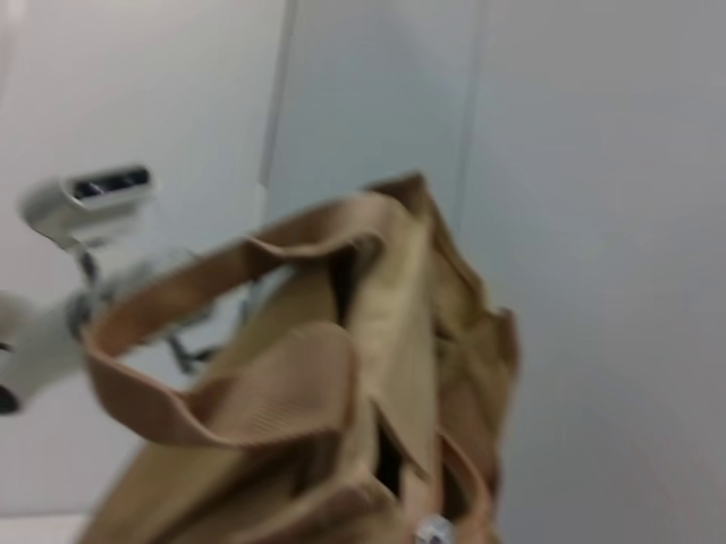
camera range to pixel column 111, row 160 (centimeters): 91
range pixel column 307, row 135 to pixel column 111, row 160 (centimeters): 28
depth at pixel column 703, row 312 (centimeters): 62
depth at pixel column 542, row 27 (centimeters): 78
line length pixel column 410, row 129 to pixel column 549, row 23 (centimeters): 21
